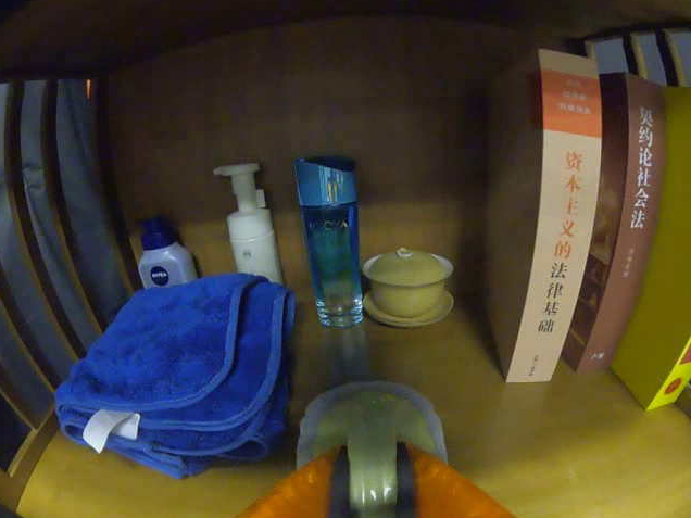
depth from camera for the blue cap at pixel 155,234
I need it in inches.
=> 13.7in
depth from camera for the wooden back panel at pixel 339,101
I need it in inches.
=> 13.0in
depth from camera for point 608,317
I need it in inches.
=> 8.6in
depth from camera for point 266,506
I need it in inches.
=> 3.1in
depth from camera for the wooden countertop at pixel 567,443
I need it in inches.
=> 6.8in
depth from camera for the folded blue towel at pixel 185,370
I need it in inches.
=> 7.8in
